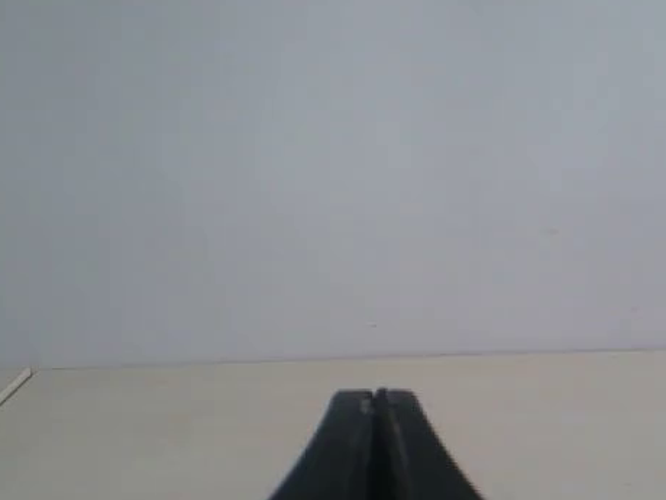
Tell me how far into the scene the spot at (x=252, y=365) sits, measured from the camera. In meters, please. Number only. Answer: 0.706
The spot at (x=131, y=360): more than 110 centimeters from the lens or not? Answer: Nope
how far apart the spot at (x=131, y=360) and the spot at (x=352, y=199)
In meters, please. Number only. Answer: 0.277
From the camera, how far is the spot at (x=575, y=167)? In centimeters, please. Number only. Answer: 62.4
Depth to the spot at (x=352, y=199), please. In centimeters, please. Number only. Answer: 64.7
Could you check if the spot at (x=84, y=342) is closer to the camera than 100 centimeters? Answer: Yep
